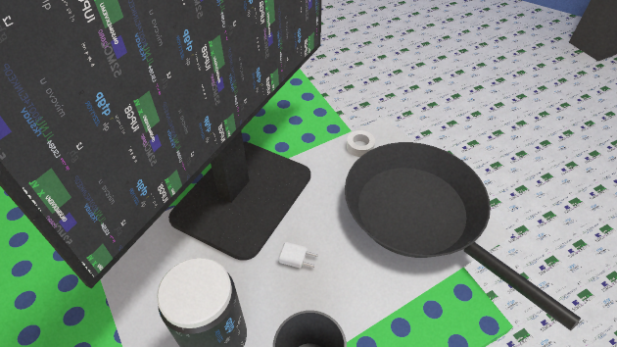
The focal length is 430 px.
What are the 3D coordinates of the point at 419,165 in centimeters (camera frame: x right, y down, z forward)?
(20.7, -1.6, 79.0)

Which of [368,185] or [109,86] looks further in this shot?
[368,185]

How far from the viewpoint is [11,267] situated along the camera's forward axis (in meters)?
0.666

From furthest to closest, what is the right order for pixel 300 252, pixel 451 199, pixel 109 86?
pixel 451 199 > pixel 300 252 > pixel 109 86

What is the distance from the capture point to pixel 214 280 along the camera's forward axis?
0.486 meters

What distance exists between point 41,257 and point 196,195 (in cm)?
24.7

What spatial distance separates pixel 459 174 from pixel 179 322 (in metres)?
0.527

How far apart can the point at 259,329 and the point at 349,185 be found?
0.889 ft

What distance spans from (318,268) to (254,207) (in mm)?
154

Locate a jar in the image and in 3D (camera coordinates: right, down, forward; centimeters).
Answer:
[203,312], at (-11.3, 14.9, 46.2)

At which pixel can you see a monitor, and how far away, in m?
[114, 75], 0.405 m

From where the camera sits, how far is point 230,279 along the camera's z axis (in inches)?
19.92

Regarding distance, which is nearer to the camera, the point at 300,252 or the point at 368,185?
the point at 300,252

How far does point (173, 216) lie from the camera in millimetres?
716

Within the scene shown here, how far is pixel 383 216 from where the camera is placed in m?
0.723

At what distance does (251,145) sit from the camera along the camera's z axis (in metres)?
0.824

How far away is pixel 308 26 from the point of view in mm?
730

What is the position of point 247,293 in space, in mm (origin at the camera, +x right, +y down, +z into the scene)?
(-90, 178, 636)

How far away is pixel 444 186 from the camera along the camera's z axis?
2.513 feet
